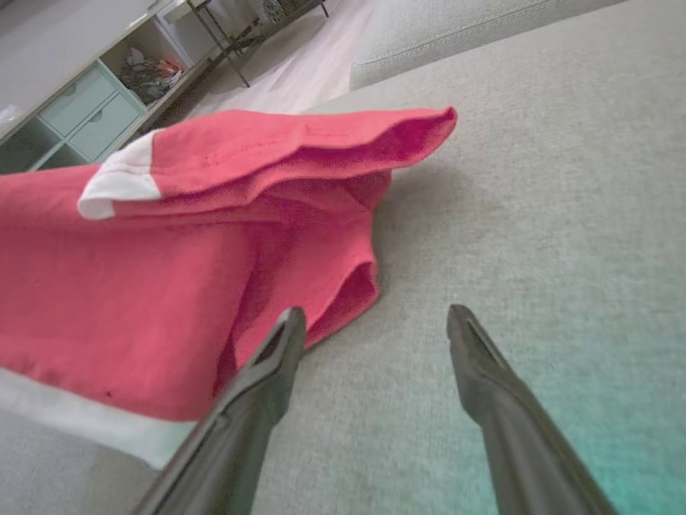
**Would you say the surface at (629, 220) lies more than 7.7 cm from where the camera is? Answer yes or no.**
yes

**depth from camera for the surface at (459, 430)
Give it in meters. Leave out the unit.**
0.116

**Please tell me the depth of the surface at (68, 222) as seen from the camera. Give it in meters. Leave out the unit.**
0.143

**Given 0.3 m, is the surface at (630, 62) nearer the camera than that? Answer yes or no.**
yes

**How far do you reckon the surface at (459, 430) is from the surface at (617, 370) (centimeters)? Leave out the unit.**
5.3

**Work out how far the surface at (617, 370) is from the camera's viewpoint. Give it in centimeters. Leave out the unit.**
10.2

